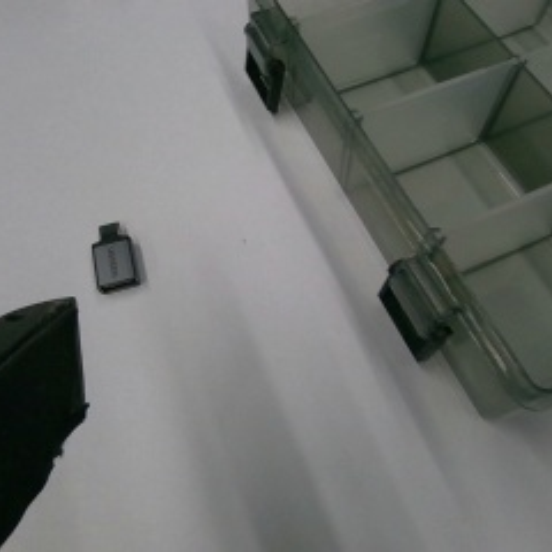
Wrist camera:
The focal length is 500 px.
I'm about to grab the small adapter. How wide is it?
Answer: 0.6 inches.
